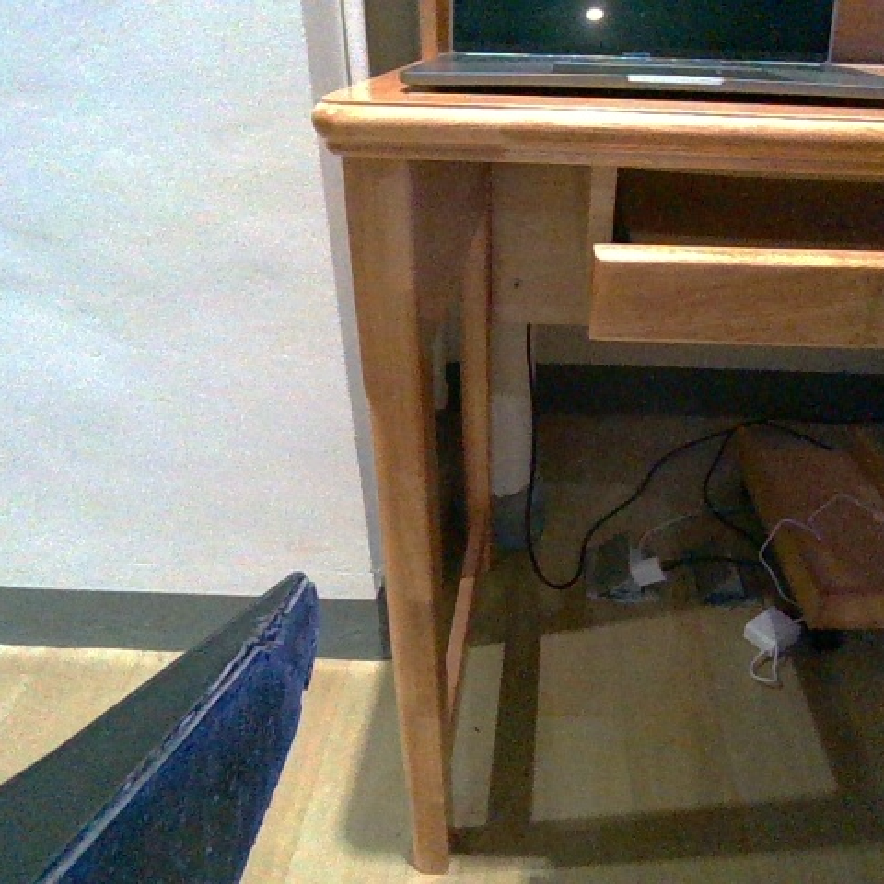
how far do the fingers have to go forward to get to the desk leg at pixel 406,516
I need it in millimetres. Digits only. 339
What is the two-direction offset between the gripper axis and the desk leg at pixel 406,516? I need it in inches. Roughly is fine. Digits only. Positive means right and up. [-4, -9]
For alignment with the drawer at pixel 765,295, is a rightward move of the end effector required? Yes.
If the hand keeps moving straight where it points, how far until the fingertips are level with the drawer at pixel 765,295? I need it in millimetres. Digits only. 268
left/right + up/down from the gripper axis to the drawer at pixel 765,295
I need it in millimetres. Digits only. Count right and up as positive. [99, -42]
